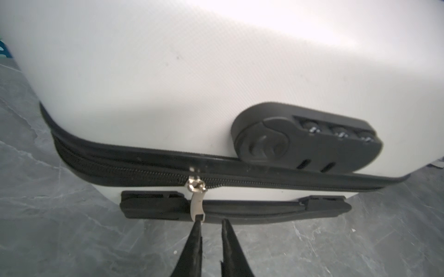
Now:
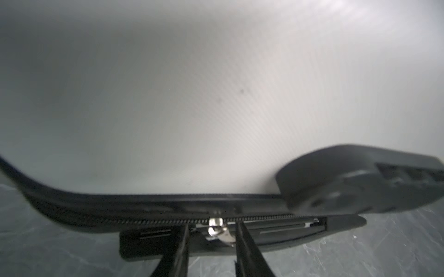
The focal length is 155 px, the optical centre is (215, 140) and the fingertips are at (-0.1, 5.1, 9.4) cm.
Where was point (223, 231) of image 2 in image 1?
[199, 187]
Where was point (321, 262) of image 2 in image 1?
[314, 249]
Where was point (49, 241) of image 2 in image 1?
[73, 205]
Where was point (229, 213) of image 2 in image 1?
[204, 171]
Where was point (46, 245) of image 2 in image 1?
[71, 208]
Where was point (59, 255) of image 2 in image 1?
[80, 217]
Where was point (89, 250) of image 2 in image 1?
[102, 215]
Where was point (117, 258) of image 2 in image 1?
[123, 222]
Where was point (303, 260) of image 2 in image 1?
[295, 245]
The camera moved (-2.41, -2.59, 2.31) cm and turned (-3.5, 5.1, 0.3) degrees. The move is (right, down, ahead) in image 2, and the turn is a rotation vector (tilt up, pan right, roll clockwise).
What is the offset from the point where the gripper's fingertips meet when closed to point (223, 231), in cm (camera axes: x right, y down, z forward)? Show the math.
In image 1: (199, 187)
Lens distortion: small
With the camera's turn undone = (199, 187) rotated by (3.5, -5.1, -0.3) degrees = (185, 177)
Disparity in y = 177 − 231 = -54 px
Pixels from centre = 177 − 140 = 37 px
Depth = (focal length × move down − pixels from centre × move ahead) ÷ disparity = (155 × (-2.59) − 37 × 2.31) ÷ (-54) = (-401.45 − 85.47) ÷ (-54) = -486.92 ÷ (-54) = 9.0 cm
Right of the camera ≈ 0.5 cm
Down from the camera ≈ 4.9 cm
Offset = (right, down, depth) − fingertips = (0.5, 4.9, 9.0) − (-0.1, 5.1, 9.4) = (0.6, -0.2, -0.4) cm
Is that point where the fingertips would close? yes
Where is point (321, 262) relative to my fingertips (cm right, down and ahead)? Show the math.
In image 1: (314, 249)
Lens distortion: small
With the camera's turn undone = (314, 249) rotated by (3.5, -5.1, -0.3) degrees = (293, 230)
Disparity in y = 230 − 262 = -32 px
Pixels from centre = 230 − 140 = 90 px
Depth = (focal length × move down − pixels from centre × move ahead) ÷ disparity = (155 × (-2.59) − 90 × 2.31) ÷ (-32) = (-401.45 − 207.9) ÷ (-32) = -609.35 ÷ (-32) = 19.0 cm
Right of the camera ≈ 13.1 cm
Down from the camera ≈ 14.1 cm
Offset = (right, down, depth) − fingertips = (13.1, 14.1, 19.0) − (-0.1, 5.1, 9.4) = (13.2, 9.0, 9.6) cm
Is that point where the fingertips would close? no
